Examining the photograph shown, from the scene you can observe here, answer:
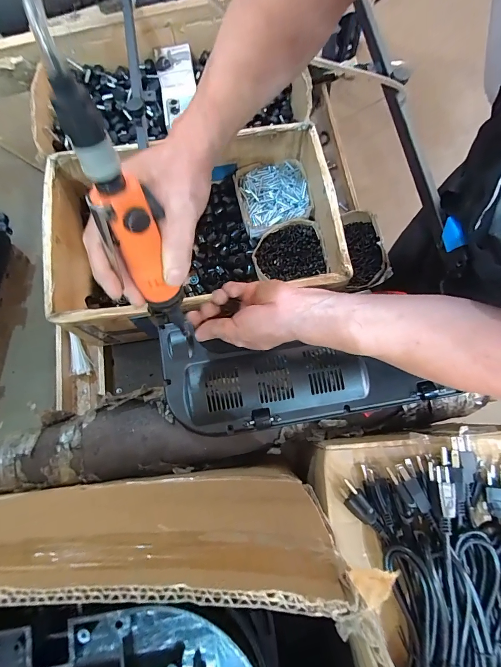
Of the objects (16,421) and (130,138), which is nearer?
(130,138)

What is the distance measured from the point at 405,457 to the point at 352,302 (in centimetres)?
20.8

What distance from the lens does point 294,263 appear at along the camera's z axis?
689mm

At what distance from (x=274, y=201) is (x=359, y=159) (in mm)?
970

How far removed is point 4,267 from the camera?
4.670ft

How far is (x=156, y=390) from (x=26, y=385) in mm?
1195

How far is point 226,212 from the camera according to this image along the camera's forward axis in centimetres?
74.9

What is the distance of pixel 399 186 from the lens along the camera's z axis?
149.9 centimetres

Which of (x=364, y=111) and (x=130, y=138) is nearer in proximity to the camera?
(x=130, y=138)

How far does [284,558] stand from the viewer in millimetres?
178

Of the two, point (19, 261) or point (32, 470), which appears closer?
point (32, 470)

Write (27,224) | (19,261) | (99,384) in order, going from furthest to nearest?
(27,224) > (19,261) > (99,384)

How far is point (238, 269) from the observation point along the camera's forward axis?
714 mm

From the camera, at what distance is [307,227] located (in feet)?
2.275

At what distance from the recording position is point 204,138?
0.289 meters

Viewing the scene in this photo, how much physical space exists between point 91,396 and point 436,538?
67.0 centimetres

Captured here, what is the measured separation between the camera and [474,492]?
1.264 ft

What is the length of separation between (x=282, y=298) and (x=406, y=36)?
1688 mm

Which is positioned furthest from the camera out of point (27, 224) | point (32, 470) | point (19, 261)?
point (27, 224)

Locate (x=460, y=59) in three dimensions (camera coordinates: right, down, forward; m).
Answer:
(0.977, -1.279, 1.549)

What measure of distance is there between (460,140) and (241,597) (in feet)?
7.728

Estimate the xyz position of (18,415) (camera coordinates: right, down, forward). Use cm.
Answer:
(-94.4, 33.5, 135.3)

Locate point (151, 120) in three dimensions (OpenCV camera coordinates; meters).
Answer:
(-0.237, -0.512, 0.798)
